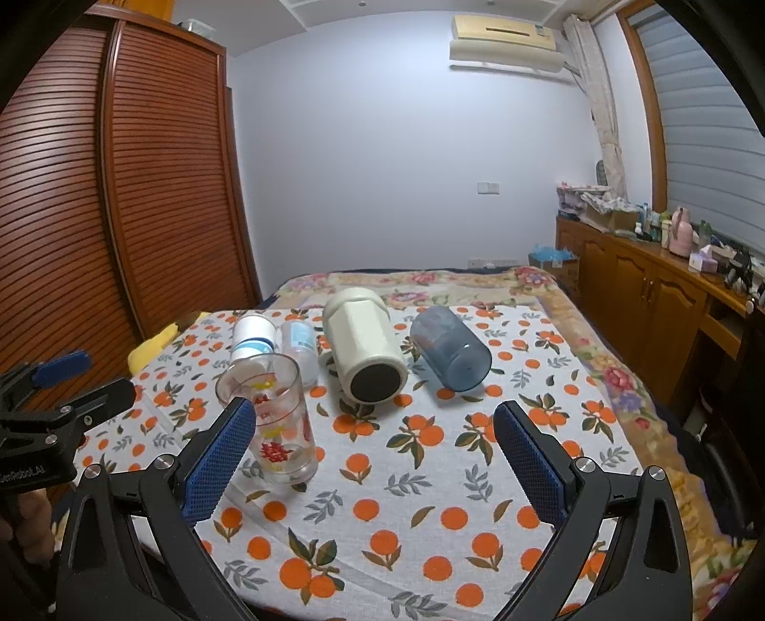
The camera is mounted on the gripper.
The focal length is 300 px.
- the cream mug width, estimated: 70 millimetres
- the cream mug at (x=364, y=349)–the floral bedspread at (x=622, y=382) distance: 756 millimetres
